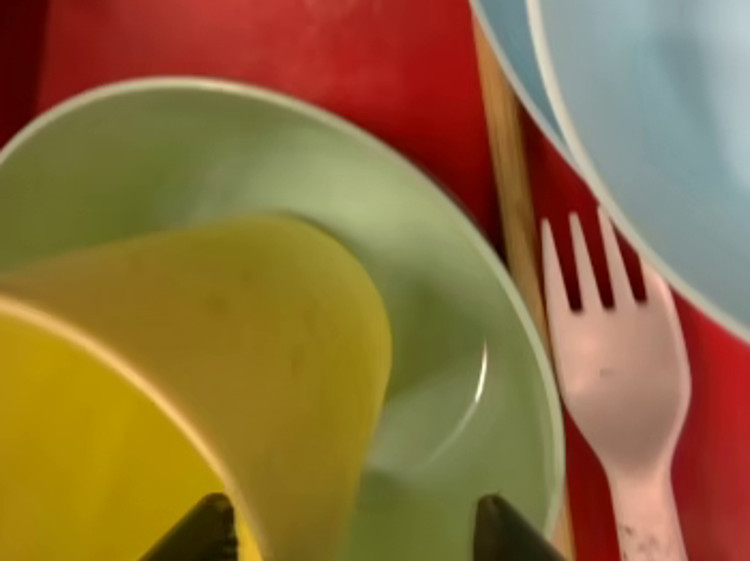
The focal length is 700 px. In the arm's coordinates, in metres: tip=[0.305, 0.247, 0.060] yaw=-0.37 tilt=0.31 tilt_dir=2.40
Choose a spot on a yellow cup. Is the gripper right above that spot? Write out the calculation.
Yellow cup: pixel (9, 444)
Spot straight below the gripper: (352, 527)
Gap right in the picture ≈ -0.059 m
Gap up in the picture ≈ 0.001 m
Picture right, in the arm's axes = (cos(yaw), sin(yaw)) = (cos(-0.37), sin(-0.37)) = (0.932, -0.362)
Picture up, in the arm's axes = (-sin(yaw), cos(yaw)) = (0.362, 0.932)
Move = gap right * picture right + gap up * picture up = -0.059 * (0.932, -0.362) + 0.001 * (0.362, 0.932) = (-0.055, 0.022) m
Goal = tip + move = (0.305, 0.247) + (-0.055, 0.022) = (0.250, 0.269) m
Distance to move = sqrt((-0.055)^2 + 0.022^2) = 0.059 m
Lined up (within 0.02 m)? 0.059 >= 0.02, so no
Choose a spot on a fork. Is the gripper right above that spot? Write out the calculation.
Fork: pixel (620, 341)
Spot straight below the gripper: (352, 527)
Gap right in the picture ≈ 0.037 m
Gap up in the picture ≈ 0.007 m
Picture right, in the arm's axes = (cos(yaw), sin(yaw)) = (cos(-0.37), sin(-0.37)) = (0.932, -0.362)
Picture up, in the arm's axes = (-sin(yaw), cos(yaw)) = (0.362, 0.932)
Move = gap right * picture right + gap up * picture up = 0.037 * (0.932, -0.362) + 0.007 * (0.362, 0.932) = (0.037, -0.007) m
Goal = tip + move = (0.305, 0.247) + (0.037, -0.007) = (0.342, 0.240) m
Distance to move = sqrt(0.037^2 + (-0.007)^2) = 0.038 m
Lined up (within 0.02 m)? 0.038 >= 0.02, so no
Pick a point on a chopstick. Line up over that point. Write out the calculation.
Chopstick: pixel (515, 206)
Spot straight below the gripper: (352, 527)
Gap right in the picture ≈ 0.014 m
Gap up in the picture ≈ 0.032 m
Picture right, in the arm's axes = (cos(yaw), sin(yaw)) = (cos(-0.37), sin(-0.37)) = (0.932, -0.362)
Picture up, in the arm's axes = (-sin(yaw), cos(yaw)) = (0.362, 0.932)
Move = gap right * picture right + gap up * picture up = 0.014 * (0.932, -0.362) + 0.032 * (0.362, 0.932) = (0.025, 0.025) m
Goal = tip + move = (0.305, 0.247) + (0.025, 0.025) = (0.330, 0.272) m
Distance to move = sqrt(0.025^2 + 0.025^2) = 0.035 m
Lined up before the move (within 0.02 m)? 0.035 >= 0.02, so no
